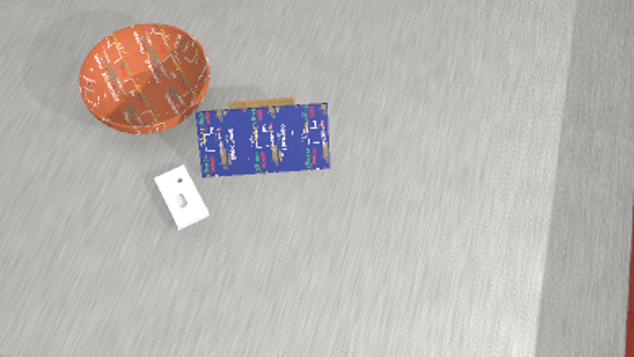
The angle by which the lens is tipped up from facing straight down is 29 degrees.
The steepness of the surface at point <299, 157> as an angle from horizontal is 53 degrees.
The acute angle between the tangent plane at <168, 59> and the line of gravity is 51 degrees.
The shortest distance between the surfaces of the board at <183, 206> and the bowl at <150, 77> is 53 millimeters.
